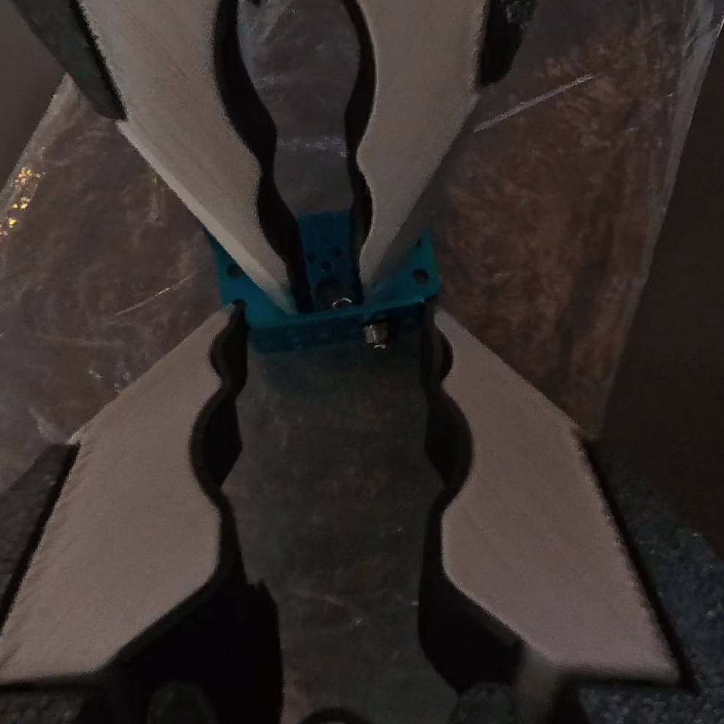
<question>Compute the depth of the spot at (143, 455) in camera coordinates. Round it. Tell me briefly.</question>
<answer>Estimated at 0.09 metres.</answer>
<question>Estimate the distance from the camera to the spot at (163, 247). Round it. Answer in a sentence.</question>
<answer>The depth is 0.16 metres.</answer>
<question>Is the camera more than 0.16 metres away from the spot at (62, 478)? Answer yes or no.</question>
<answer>No.</answer>
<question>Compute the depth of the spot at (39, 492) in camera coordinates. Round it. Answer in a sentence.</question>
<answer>I'd say 0.08 metres.</answer>
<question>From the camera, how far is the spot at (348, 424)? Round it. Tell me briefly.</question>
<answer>0.15 metres.</answer>
